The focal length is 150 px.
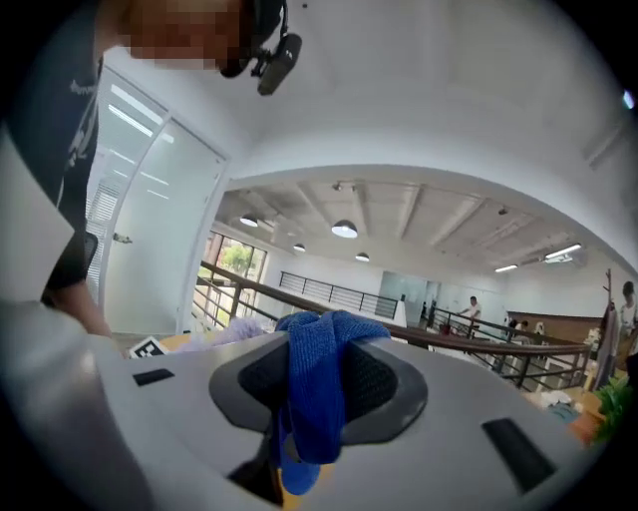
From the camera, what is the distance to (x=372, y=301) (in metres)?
6.11

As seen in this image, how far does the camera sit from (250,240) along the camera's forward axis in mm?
5683

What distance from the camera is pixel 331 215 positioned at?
5468 millimetres

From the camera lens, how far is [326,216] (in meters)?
5.41

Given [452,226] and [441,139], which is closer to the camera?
[441,139]

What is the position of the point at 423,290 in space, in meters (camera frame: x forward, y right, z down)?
(6.126, 4.740, 1.614)

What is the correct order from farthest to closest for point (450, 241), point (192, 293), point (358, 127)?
point (450, 241) → point (192, 293) → point (358, 127)

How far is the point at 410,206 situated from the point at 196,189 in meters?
4.50

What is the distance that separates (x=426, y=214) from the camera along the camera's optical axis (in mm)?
3807

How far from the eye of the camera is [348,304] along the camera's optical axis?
20.896 ft

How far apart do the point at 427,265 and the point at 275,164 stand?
21.791 feet

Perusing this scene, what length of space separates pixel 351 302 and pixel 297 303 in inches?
223.57

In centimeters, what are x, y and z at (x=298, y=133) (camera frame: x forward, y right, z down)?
(155.7, -27.9, -152.7)

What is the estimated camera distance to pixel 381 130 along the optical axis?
1.15 metres

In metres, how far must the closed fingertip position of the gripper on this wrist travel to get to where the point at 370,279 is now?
6.60

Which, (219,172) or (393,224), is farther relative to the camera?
(393,224)

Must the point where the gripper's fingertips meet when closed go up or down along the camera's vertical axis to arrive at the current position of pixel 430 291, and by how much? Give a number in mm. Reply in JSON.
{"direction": "down", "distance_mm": 1618}

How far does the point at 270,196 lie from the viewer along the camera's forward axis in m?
4.76

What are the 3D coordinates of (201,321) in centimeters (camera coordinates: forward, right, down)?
(166.2, -164.5, 90.7)

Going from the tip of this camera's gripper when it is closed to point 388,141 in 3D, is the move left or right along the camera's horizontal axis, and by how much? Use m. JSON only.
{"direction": "right", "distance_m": 0.613}

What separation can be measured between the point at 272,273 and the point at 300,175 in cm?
652.7

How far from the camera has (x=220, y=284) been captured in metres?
5.49

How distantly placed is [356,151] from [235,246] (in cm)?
639.7

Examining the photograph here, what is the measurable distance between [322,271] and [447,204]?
5.47m

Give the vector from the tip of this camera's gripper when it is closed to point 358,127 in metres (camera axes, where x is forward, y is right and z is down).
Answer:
(1.149, 0.393, -1.388)

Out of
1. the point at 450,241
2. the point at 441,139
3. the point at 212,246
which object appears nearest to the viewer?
the point at 441,139

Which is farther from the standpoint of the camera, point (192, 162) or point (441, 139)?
point (192, 162)
